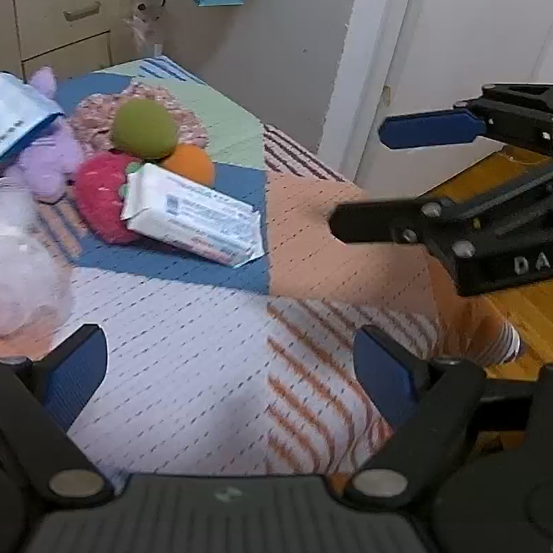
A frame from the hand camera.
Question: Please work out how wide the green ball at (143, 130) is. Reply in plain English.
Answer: Edge to edge, the green ball at (143, 130) spans 1.8 inches.

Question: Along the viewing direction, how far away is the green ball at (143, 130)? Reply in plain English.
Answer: The range from the camera to the green ball at (143, 130) is 13.4 inches.

